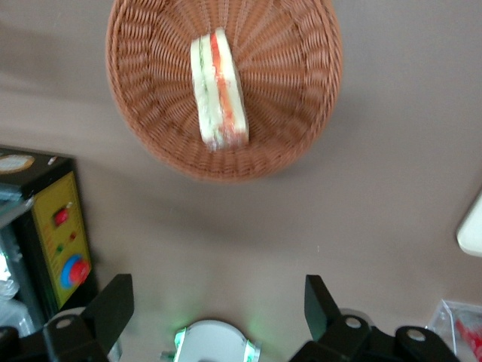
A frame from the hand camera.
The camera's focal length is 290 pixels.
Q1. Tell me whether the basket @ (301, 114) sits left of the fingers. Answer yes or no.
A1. no

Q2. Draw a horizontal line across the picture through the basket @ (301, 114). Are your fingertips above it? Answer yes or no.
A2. no

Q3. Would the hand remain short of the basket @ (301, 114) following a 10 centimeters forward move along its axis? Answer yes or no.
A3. yes

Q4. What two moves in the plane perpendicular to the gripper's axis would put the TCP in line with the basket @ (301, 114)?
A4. 9.5 centimeters right, 10.8 centimeters up

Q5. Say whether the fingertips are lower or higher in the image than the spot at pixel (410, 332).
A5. higher

